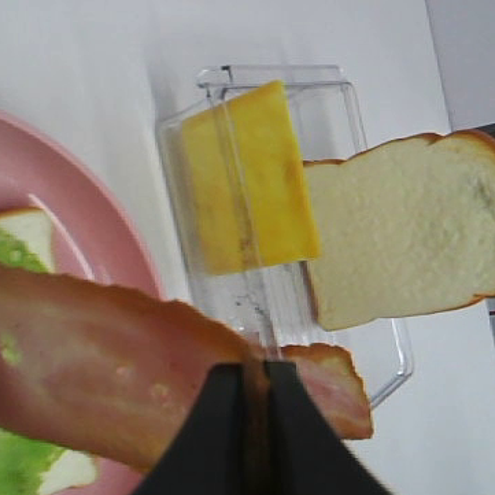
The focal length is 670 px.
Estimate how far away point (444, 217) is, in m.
0.378
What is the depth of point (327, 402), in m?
0.300
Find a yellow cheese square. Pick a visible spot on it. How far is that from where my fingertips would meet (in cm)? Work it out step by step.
Where the fingertips would meet: pixel (245, 411), depth ≈ 12.1 cm
Yellow cheese square: pixel (255, 177), depth ≈ 31.0 cm
Forward = object depth − fingertip depth = 31.0 − 12.1 = 18.9 cm
Right of the fingertips ≈ 0.5 cm
Down from the fingertips ≈ -5.7 cm
Straight-line distance = √(forward² + right² + down²) = √(18.9² + 0.5² + (-5.7)²) = 19.7 cm
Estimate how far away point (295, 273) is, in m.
0.420
